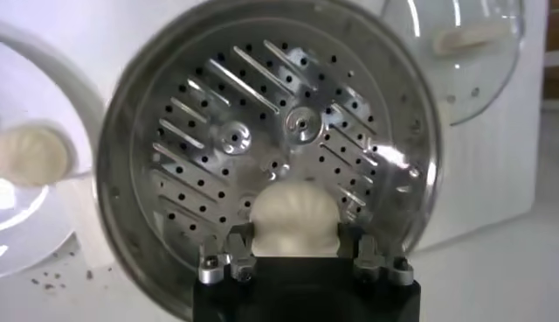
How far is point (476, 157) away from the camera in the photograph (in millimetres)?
549

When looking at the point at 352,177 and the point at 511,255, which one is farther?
the point at 511,255

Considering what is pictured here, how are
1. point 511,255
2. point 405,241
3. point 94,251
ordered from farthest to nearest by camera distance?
point 511,255, point 405,241, point 94,251

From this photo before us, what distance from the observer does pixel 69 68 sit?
1.195ft

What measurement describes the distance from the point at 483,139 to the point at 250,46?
498 mm

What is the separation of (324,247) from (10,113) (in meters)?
0.416

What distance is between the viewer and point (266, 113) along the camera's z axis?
0.293 meters

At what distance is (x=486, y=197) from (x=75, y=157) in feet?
2.374

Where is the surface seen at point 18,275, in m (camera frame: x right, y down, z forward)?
(-0.379, 0.162, 0.408)

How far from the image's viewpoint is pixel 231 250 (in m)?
0.163

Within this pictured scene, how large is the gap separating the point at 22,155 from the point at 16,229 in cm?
10.5

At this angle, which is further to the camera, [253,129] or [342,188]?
[342,188]

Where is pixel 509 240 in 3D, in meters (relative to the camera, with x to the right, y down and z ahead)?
(0.447, 0.153, 0.558)

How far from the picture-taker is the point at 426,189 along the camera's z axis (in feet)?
0.892

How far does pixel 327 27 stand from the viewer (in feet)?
0.870

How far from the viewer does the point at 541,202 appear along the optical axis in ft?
2.141

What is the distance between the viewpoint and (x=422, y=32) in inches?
18.20

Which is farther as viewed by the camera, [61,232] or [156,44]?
[61,232]

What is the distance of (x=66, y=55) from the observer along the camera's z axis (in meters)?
0.360

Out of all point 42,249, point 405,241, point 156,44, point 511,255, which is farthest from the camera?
point 511,255

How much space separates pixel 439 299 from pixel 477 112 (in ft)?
1.103

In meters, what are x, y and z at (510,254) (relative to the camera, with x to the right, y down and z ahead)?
(0.420, 0.169, 0.523)

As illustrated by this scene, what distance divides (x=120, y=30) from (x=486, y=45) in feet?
1.902
